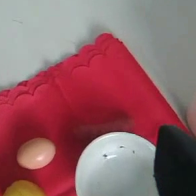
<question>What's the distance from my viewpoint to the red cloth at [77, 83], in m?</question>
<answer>0.560 m</answer>
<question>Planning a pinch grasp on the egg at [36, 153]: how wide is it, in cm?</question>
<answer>5.5 cm</answer>
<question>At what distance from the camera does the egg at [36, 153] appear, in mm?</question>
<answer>474 mm</answer>
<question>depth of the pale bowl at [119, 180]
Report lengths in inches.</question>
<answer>18.9 in</answer>
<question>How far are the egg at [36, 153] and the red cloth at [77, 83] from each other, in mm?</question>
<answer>141 mm</answer>
